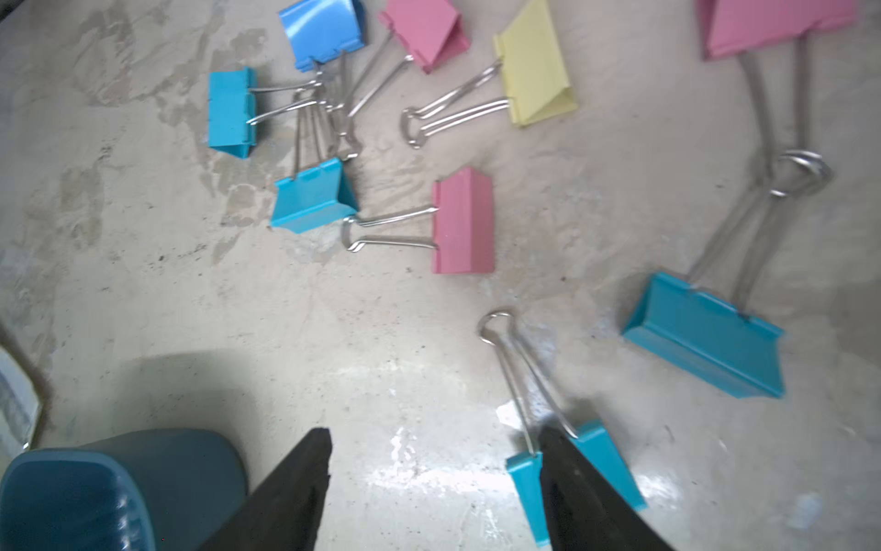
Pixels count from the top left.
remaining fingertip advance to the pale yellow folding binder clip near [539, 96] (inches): 4.6
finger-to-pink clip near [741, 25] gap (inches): 8.2
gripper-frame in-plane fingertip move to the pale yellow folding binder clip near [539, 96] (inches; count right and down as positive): [2.0, -3.6]
